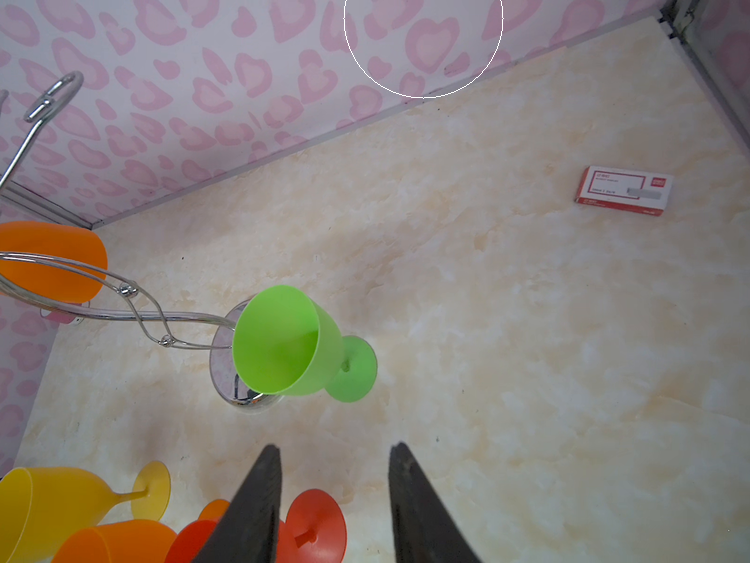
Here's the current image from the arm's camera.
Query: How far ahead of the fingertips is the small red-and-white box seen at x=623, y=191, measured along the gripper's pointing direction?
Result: approximately 0.264 m
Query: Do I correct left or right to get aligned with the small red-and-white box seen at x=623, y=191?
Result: right
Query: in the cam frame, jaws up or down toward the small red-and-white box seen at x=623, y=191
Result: up
